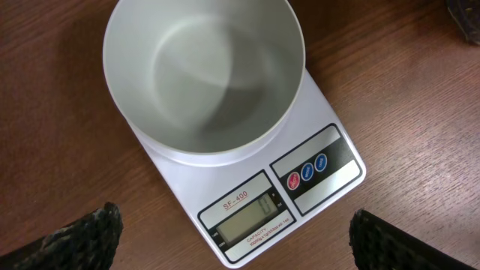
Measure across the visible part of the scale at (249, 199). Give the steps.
True size ≈ 15.2 cm
Edges: (180, 204), (330, 107)
Apparent size = √((330 − 180)² + (204 − 107)²) = 179 px
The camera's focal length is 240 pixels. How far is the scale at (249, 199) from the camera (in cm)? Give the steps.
Depth = focal length × true size / apparent size = 240 × 15.2 / 179 = 20.4 cm
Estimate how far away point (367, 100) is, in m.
0.237
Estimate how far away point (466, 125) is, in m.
0.242
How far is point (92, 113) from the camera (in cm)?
22.2
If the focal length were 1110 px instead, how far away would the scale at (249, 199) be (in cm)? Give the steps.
Depth = focal length × true size / apparent size = 1110 × 15.2 / 179 = 94.3 cm
